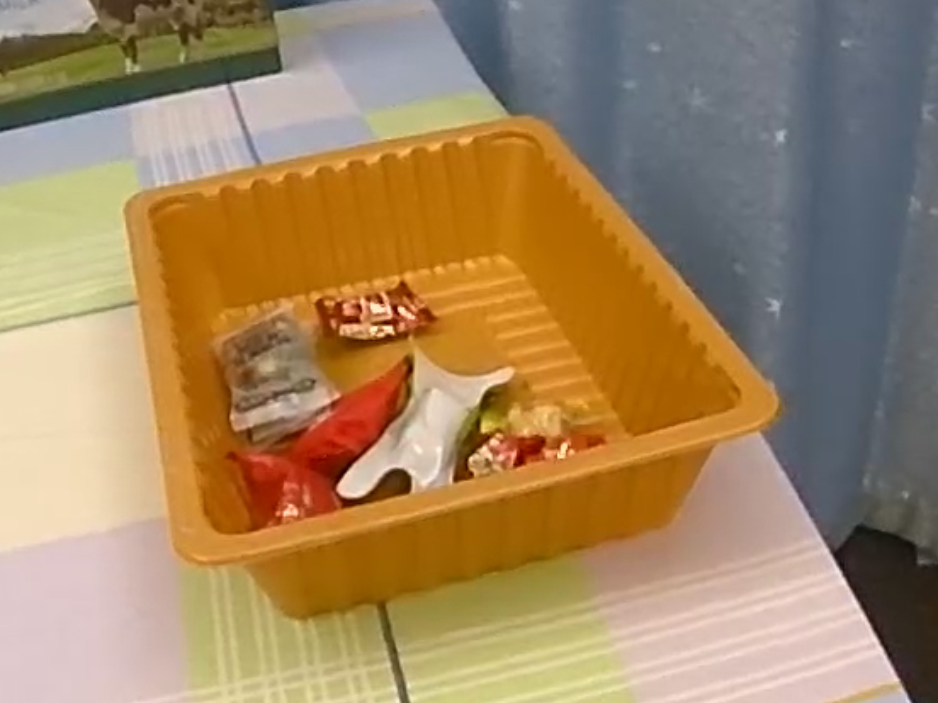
Question: If the camera pans right, will the orange tray seen at (690, 313) drift toward the middle of the frame?
Answer: Yes.

Question: To get the orange tray seen at (690, 313) out of the picture by the longest sideways route, do I slide it left or right?
Answer: Left.

